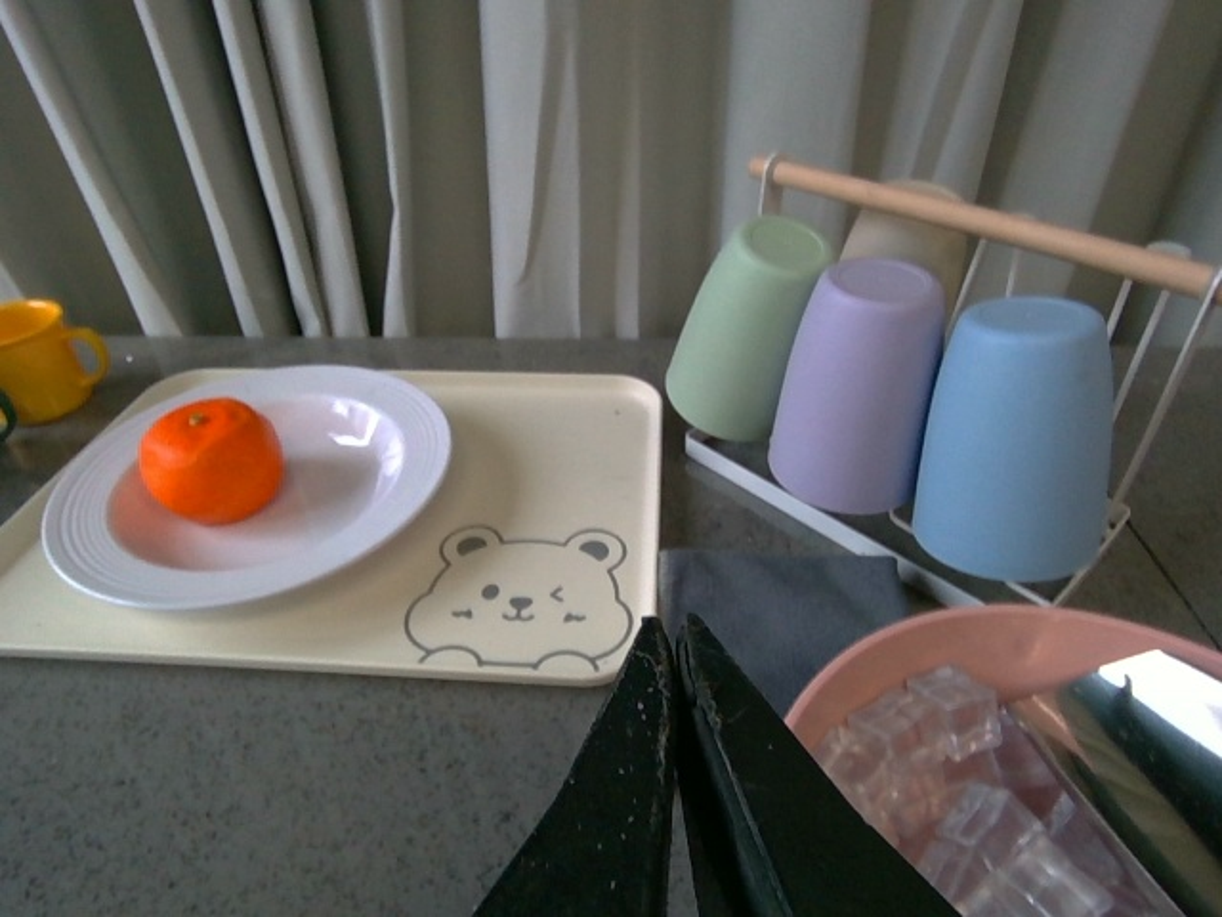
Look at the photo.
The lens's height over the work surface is 28.8 centimeters.
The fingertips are 21.1 centimeters off the work surface.
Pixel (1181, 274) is 16.9 centimeters above the work surface.
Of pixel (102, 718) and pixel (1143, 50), pixel (1143, 50) is higher.
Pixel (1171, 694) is 8.4 centimeters above the work surface.
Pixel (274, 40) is 22.7 centimeters above the work surface.
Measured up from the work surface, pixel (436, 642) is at 0.0 centimeters.
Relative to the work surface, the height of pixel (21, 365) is 4.5 centimeters.
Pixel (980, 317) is 15.6 centimeters above the work surface.
